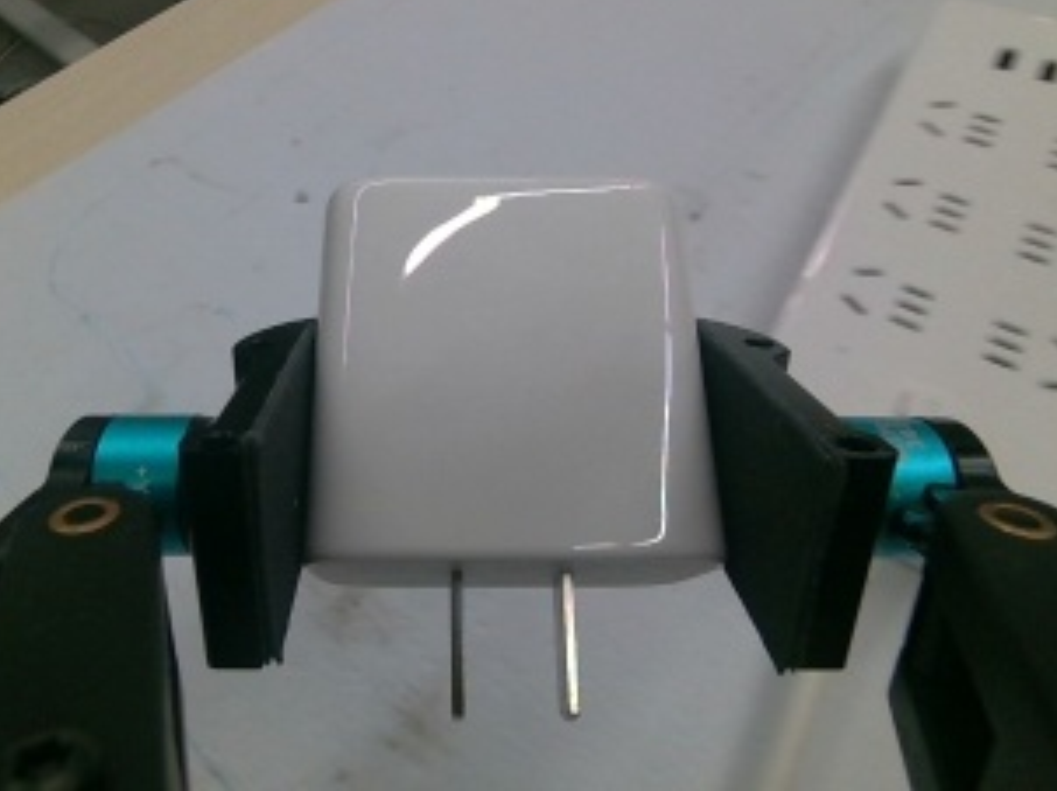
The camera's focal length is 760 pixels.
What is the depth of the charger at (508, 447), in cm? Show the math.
Real span ≈ 4.8 cm
Endpoints: (318, 443), (710, 452)
Span in pixels = √((710 − 318)² + (452 − 443)²) = 392 px
Distance = focal length × real span / span in pixels = 760 × 4.8 / 392 = 9.3 cm
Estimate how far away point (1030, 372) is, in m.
0.20
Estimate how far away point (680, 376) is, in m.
0.10
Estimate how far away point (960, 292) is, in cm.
21.9
